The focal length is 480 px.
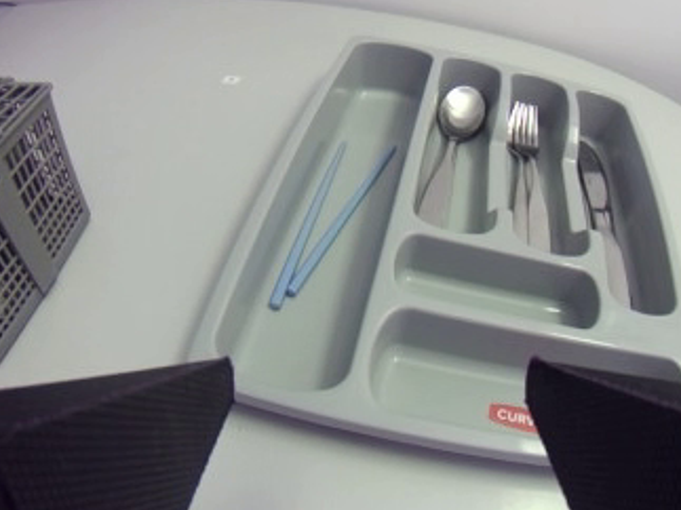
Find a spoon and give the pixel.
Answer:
(462,110)

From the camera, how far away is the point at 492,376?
0.26 metres

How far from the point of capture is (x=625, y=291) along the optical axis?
0.970 feet

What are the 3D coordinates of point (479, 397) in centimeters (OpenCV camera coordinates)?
(7.7, 8.1, 25.4)

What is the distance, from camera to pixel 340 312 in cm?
29.1

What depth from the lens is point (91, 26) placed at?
611 millimetres

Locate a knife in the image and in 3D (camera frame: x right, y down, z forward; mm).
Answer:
(599, 178), at (231, -69, 382)

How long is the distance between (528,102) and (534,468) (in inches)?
13.44

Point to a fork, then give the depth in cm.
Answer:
(526, 127), 41.4 cm

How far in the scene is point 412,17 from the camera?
629 millimetres

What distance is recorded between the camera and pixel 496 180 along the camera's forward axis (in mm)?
347

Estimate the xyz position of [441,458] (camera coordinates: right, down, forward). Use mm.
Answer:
(52, 108, 233)

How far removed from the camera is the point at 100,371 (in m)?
0.26

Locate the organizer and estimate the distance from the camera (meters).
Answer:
(365, 388), 0.224 meters

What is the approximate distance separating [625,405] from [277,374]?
0.725ft

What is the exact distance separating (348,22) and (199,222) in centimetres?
41.2

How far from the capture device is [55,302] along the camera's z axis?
287 mm

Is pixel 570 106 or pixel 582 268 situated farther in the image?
pixel 570 106

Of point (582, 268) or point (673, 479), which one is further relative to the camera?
point (582, 268)

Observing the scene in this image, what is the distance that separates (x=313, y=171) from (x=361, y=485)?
0.23 meters

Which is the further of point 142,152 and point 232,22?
point 232,22
